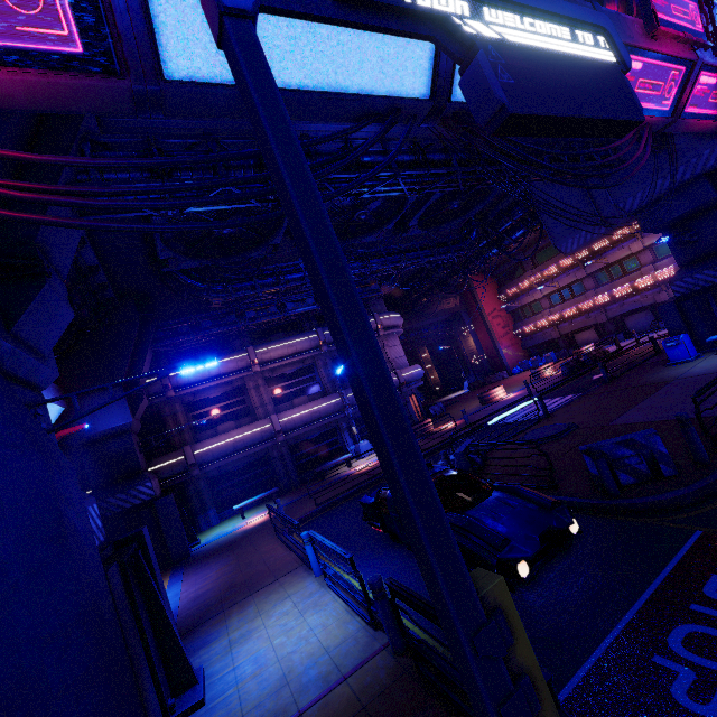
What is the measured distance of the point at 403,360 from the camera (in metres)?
29.1

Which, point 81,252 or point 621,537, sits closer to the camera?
point 621,537

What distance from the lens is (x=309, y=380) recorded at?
83.0 feet

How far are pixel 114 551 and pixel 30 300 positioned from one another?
16.4ft

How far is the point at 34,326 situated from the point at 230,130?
8.03 meters

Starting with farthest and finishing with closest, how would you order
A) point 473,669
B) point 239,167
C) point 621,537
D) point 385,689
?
point 239,167, point 621,537, point 385,689, point 473,669

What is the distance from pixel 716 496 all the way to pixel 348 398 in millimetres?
19613

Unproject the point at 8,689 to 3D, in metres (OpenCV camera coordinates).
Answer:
(-3.04, 2.87, 3.11)

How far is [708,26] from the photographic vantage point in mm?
10273

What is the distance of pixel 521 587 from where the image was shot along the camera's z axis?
6000 millimetres

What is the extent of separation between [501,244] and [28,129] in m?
27.4

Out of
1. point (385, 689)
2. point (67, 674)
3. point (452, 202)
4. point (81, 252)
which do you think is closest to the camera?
point (67, 674)

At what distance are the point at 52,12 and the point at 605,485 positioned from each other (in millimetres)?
11161

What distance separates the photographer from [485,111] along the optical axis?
10.8 feet

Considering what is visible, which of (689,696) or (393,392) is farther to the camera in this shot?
(689,696)

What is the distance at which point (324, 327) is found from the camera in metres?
25.6

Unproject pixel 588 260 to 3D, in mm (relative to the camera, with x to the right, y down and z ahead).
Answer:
(22075, -9399, 34375)

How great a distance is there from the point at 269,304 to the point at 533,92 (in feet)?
64.8

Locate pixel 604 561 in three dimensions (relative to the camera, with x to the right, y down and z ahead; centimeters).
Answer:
(402, 332, 586)

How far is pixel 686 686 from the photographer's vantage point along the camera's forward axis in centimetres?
364

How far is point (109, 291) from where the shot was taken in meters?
15.9

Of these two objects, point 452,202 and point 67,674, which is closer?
point 67,674

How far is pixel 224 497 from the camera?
2133 centimetres
